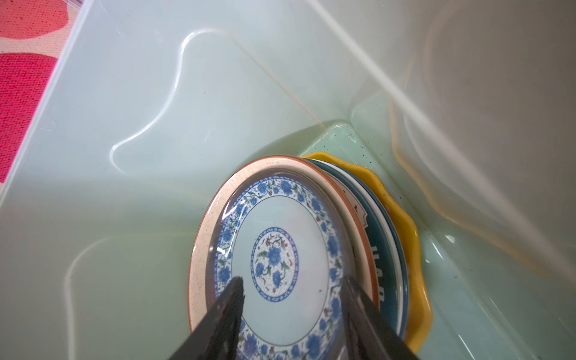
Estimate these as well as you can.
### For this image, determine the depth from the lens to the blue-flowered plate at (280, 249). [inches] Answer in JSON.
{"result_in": 6.8}

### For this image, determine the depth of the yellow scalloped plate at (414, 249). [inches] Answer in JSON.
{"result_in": 5.4}

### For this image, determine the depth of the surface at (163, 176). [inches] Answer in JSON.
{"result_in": 7.4}

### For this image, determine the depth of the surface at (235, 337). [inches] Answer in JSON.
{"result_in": 3.3}

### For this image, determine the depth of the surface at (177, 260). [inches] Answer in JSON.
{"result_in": 8.0}

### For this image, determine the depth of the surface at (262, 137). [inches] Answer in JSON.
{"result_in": 7.4}

